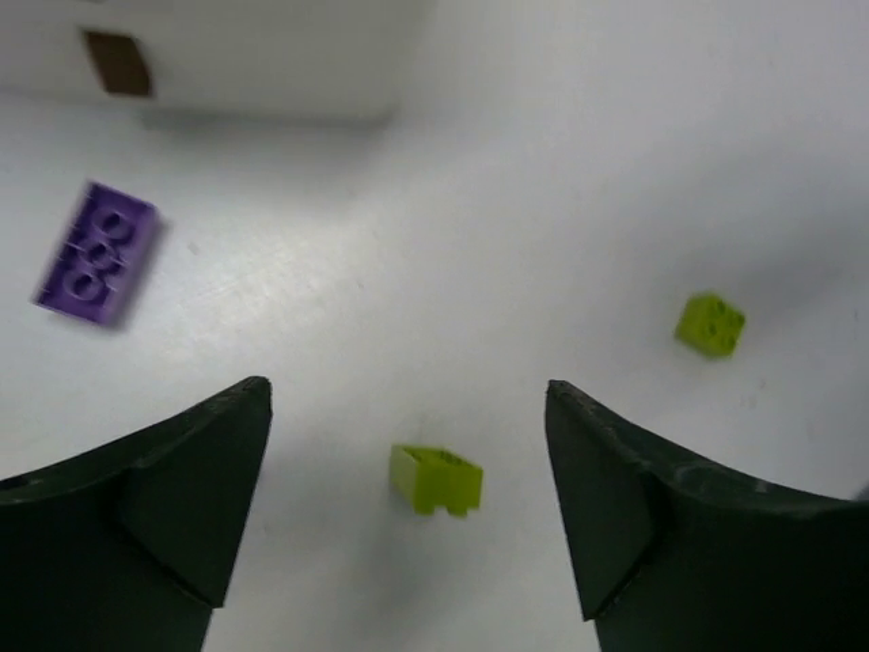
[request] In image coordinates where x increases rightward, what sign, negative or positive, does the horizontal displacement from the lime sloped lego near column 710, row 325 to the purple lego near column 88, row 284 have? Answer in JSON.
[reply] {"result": "negative"}
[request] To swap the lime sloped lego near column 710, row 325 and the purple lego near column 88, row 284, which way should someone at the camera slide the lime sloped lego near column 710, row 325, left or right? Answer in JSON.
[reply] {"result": "left"}
